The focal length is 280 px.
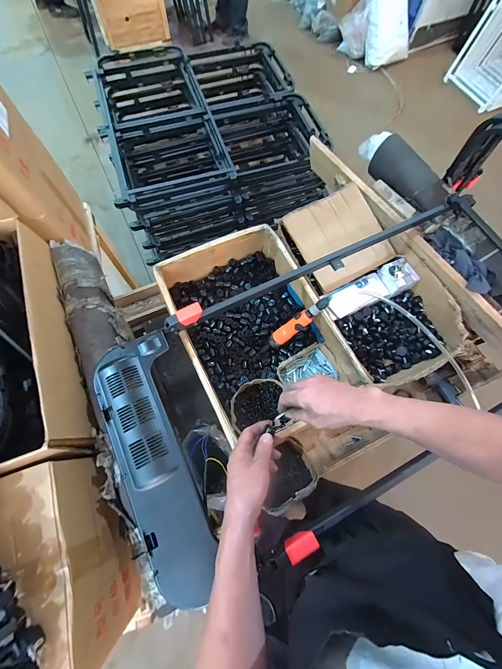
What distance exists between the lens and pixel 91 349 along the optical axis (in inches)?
24.82

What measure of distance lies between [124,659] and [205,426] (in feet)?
3.918

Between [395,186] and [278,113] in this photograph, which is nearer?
[395,186]

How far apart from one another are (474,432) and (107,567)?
0.678 meters

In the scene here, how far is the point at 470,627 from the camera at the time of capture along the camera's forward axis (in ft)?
0.707

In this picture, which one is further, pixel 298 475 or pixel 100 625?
pixel 298 475

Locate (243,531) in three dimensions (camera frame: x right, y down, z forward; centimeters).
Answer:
(-1.1, 28.6, 39.9)

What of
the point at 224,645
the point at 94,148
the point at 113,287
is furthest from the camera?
the point at 94,148

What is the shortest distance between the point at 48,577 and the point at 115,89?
229.6 centimetres

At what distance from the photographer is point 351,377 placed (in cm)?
69.4

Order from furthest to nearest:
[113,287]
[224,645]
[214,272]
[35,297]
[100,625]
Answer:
1. [113,287]
2. [214,272]
3. [35,297]
4. [100,625]
5. [224,645]

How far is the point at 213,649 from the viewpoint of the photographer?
324 mm

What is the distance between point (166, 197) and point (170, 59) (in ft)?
3.364

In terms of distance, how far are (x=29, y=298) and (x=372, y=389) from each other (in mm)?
699

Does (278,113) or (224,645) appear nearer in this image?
(224,645)

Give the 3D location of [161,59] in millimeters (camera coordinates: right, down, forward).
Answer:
(-525, -1610, 1612)

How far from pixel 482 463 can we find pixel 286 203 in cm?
165.7

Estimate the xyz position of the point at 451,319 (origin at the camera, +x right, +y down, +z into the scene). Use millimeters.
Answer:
(557, -42, 766)

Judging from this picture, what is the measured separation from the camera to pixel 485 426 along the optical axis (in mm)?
359

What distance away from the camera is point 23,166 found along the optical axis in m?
0.637

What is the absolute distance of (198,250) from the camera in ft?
2.454

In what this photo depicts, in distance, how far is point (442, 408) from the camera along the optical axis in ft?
1.304

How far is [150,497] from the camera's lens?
0.501 m
